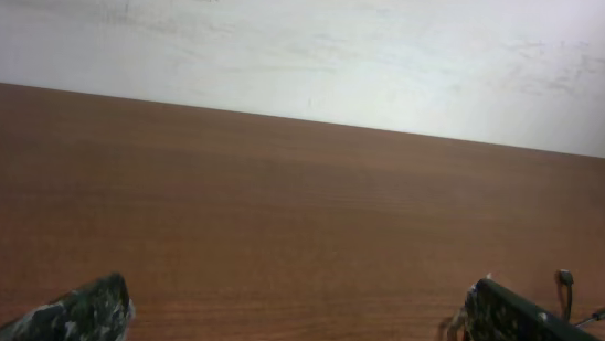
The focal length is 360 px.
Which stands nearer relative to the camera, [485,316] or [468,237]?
[485,316]

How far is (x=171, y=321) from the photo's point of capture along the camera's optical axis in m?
0.27

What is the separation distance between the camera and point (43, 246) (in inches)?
11.89

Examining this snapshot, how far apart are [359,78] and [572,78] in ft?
1.37

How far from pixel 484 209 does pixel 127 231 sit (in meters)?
0.44

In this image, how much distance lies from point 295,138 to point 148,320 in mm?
361

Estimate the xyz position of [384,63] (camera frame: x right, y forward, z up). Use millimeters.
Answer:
(140, 607, 182)

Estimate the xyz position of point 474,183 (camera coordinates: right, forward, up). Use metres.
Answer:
(0.267, 0.553, -0.021)

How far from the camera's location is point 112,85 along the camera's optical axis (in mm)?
570

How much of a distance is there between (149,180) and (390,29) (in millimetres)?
433

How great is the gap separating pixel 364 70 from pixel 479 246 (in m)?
0.34

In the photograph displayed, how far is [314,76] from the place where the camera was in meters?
0.60

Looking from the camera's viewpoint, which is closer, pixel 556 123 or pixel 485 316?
pixel 485 316

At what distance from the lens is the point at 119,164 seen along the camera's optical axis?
42.1 cm

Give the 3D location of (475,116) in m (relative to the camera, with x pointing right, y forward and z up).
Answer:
(0.333, 0.682, 0.104)

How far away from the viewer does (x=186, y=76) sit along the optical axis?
57.7cm

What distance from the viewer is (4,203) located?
335 millimetres

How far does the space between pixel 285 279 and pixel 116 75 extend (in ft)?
1.45

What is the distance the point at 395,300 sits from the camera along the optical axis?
1.060 ft

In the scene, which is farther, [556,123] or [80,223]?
[556,123]

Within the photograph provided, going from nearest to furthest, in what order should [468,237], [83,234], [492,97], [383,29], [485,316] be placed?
[485,316]
[83,234]
[468,237]
[383,29]
[492,97]

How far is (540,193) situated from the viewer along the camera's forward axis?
0.57 meters

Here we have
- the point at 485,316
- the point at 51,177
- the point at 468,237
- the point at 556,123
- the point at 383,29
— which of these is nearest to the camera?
the point at 485,316
